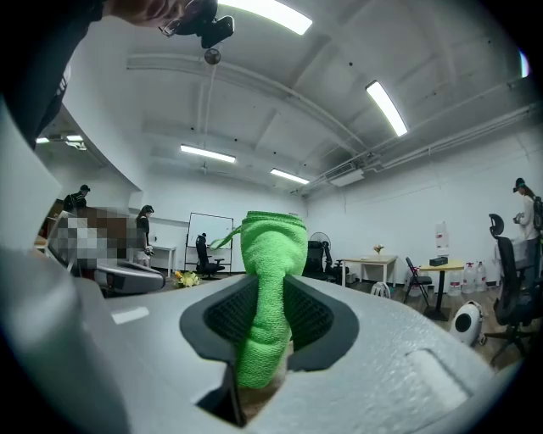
Q1. Estimate how far from the lens the cloth at [266, 292] is.
A1. 0.10 m

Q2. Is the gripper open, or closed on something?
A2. The gripper is closed on a green cloth item.

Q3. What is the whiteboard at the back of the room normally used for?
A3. Writing and drawing

Q4. Camera distance of the surface at [370, 280]?
A4. 2.49 m

Q5. what depth is the surface at [210, 162] at
A5. 3.32 m

Q6. Depth reading at the surface at [380, 241]?
A6. 2.48 m

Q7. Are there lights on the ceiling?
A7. Yes, there are several lit lights on the ceiling.

